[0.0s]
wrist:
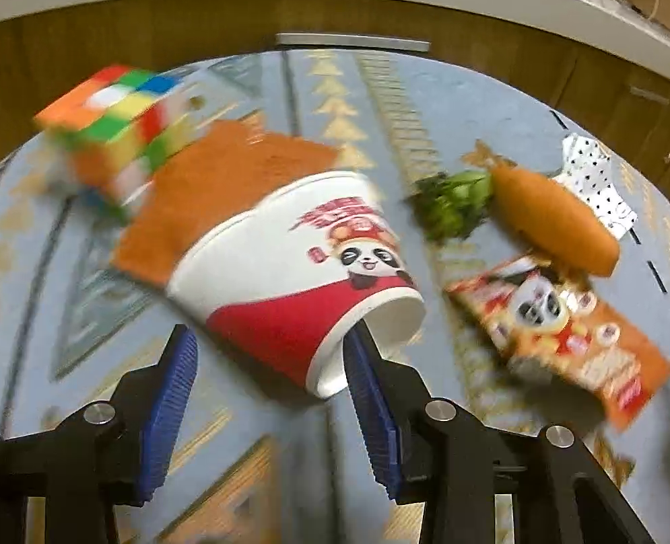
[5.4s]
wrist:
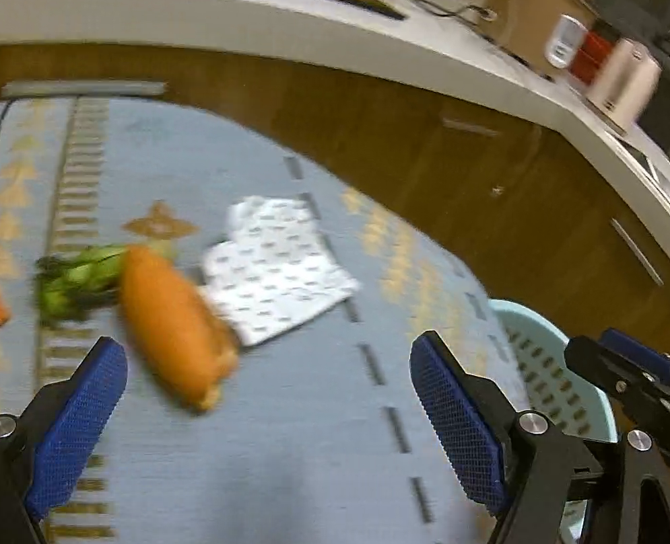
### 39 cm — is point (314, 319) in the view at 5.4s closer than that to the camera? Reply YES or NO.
YES

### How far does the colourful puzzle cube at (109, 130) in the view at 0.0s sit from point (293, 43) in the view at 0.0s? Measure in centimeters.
The distance from point (293, 43) in the view at 0.0s to the colourful puzzle cube at (109, 130) in the view at 0.0s is 22.0 cm.

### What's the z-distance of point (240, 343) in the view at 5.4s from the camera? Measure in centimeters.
Seen from the camera, point (240, 343) in the view at 5.4s lies at a depth of 20.4 cm.

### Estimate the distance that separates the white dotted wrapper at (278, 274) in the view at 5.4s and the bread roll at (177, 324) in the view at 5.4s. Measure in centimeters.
The white dotted wrapper at (278, 274) in the view at 5.4s and the bread roll at (177, 324) in the view at 5.4s are 7.4 cm apart.

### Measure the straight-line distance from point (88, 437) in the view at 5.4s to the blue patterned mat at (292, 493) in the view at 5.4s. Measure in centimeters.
Measured in 3D, the distance from point (88, 437) in the view at 5.4s to the blue patterned mat at (292, 493) in the view at 5.4s is 11.1 cm.

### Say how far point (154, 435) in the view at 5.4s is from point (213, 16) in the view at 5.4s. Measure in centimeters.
The estimated distance from point (213, 16) in the view at 5.4s to point (154, 435) in the view at 5.4s is 29.9 cm.

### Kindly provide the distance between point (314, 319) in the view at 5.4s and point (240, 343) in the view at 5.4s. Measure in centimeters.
The 3D distance between point (314, 319) in the view at 5.4s and point (240, 343) in the view at 5.4s comes to 4.7 cm.

